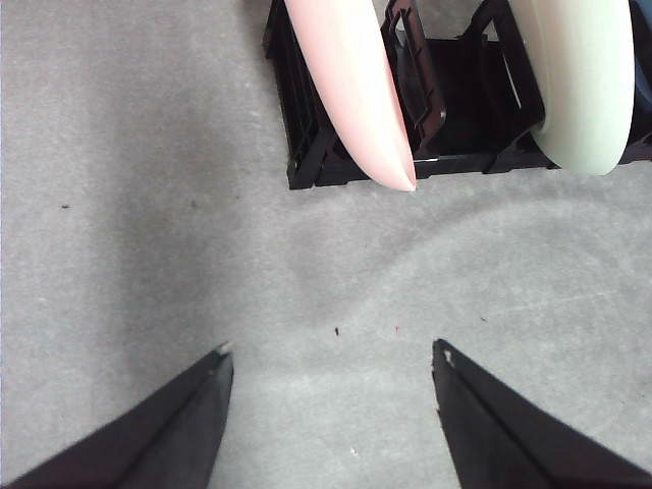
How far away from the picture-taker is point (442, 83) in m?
0.372

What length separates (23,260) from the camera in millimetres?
263

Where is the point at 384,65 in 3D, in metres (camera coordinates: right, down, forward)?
(0.024, -0.083, 0.215)

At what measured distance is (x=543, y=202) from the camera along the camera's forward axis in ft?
1.251

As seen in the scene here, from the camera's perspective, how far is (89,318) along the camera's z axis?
26.4 centimetres

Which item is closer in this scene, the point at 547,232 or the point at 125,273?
the point at 125,273

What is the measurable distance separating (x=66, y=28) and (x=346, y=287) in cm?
25.6

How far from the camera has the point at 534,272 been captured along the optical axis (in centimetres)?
35.8

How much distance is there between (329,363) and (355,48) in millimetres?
187

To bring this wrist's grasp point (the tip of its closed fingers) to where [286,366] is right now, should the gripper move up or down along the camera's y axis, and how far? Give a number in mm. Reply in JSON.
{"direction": "down", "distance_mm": 46}

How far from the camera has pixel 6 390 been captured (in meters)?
0.243

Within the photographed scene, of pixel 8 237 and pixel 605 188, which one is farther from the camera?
pixel 605 188

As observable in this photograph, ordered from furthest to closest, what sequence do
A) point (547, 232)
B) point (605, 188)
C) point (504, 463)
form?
1. point (605, 188)
2. point (547, 232)
3. point (504, 463)

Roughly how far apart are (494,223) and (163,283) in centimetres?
24.6

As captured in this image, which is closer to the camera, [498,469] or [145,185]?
[498,469]

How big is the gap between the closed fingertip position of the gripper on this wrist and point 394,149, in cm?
13.6

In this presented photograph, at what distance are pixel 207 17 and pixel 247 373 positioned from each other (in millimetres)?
257

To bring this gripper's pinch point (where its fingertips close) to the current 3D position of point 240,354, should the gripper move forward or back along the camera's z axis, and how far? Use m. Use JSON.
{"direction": "forward", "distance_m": 0.158}

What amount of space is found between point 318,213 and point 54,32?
0.694 feet

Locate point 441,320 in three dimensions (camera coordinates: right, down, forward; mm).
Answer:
(76, 53, 325)

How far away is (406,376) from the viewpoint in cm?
30.7

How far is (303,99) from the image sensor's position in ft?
0.937

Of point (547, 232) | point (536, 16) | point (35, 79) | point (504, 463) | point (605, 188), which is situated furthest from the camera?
point (605, 188)

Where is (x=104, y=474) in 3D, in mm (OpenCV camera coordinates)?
(-35, 35, 70)

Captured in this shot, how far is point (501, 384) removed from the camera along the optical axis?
96 millimetres

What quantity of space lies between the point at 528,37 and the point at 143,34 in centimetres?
25.7

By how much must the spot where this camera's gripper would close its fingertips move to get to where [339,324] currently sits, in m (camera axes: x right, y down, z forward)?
(0.003, 0.023, 0.181)
